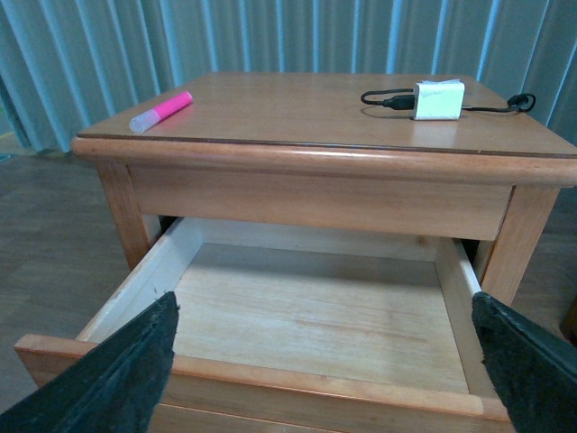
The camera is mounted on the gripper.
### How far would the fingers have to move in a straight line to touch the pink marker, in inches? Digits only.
14.7

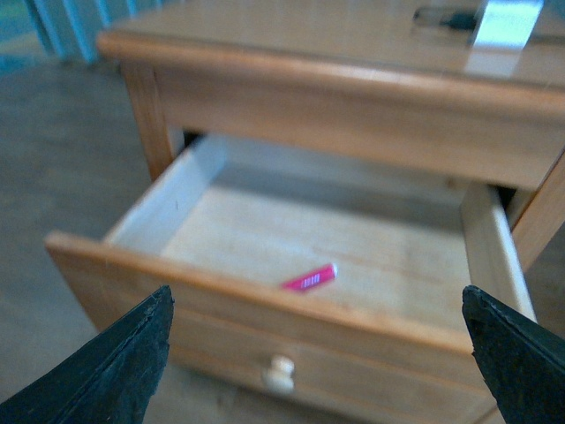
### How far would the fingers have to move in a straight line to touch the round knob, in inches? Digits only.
7.1

